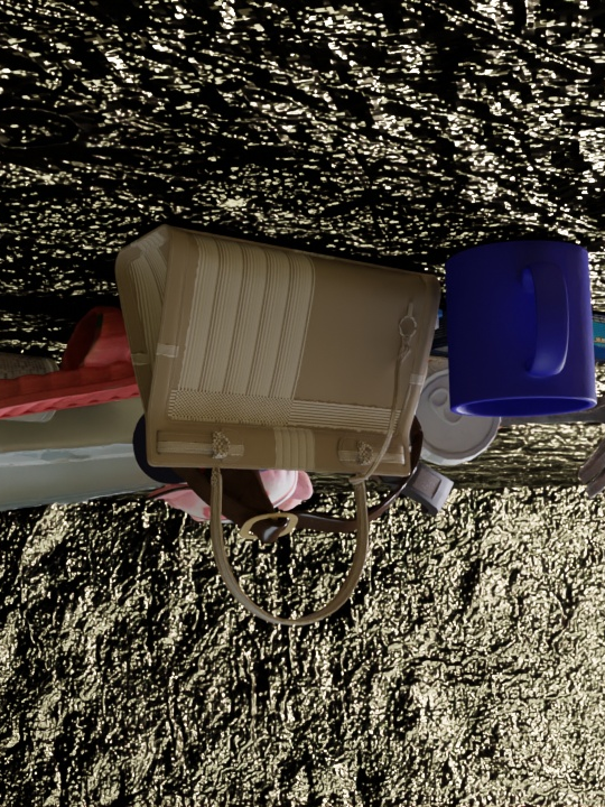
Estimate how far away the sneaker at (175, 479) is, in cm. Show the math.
Edges: (133, 451), (420, 456)
Actual size parallel to the image plane ≈ 21.8 cm
Size in pixels = sqrt((420 - 133)^2 + (456 - 451)^2) = 287 px
Focal length ≈ 1030 px
Distance from the camera = focal length * actual size / size in pixels = 1030 * 21.8 / 287 = 78.2 cm
